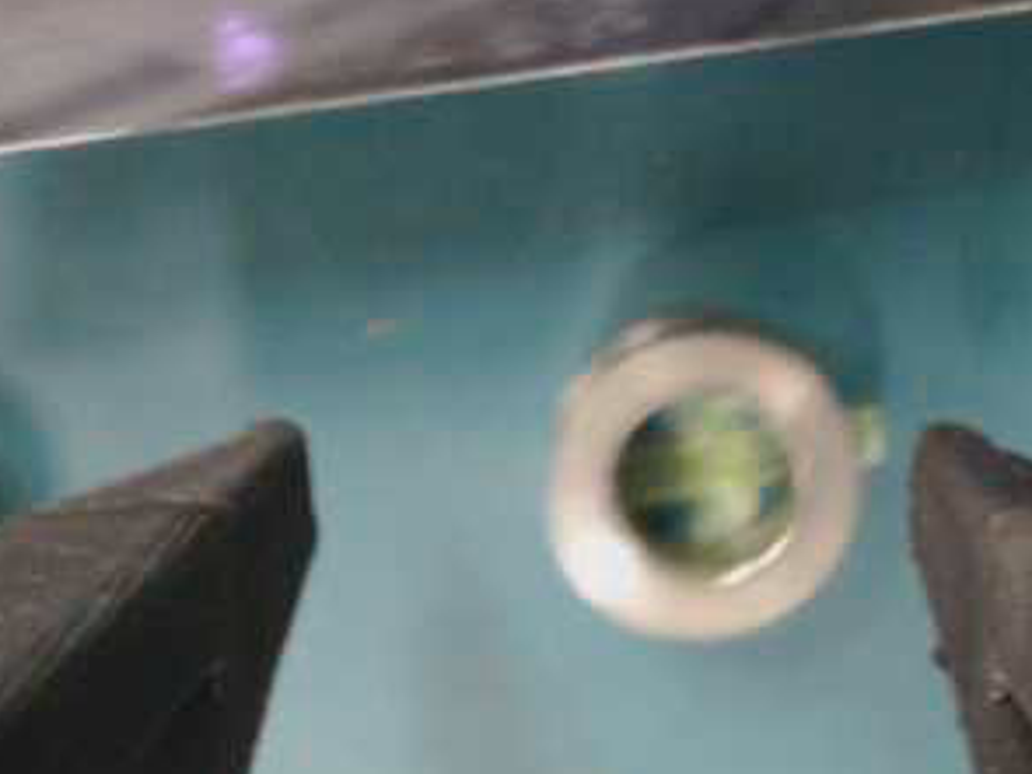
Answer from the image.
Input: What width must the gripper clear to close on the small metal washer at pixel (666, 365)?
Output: 2.5 centimetres.
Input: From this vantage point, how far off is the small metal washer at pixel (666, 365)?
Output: 18.4 centimetres.
